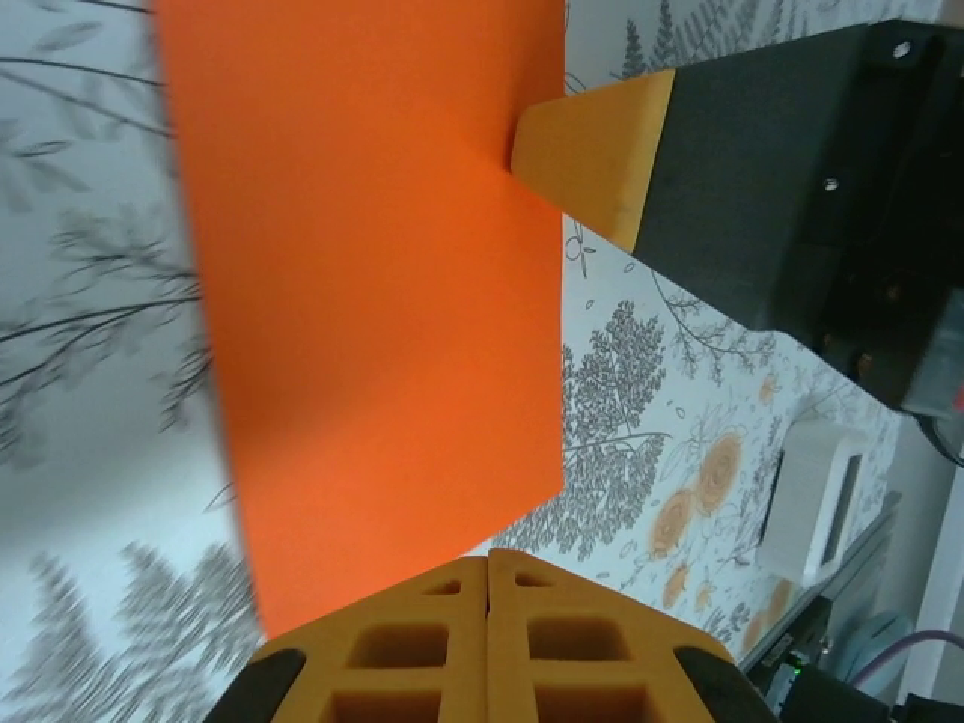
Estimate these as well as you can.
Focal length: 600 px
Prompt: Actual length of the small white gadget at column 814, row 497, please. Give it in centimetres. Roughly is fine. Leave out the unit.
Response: 9

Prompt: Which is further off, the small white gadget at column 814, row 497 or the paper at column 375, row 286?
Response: small white gadget

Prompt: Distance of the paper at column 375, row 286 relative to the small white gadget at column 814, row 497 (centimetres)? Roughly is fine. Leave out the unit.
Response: 29

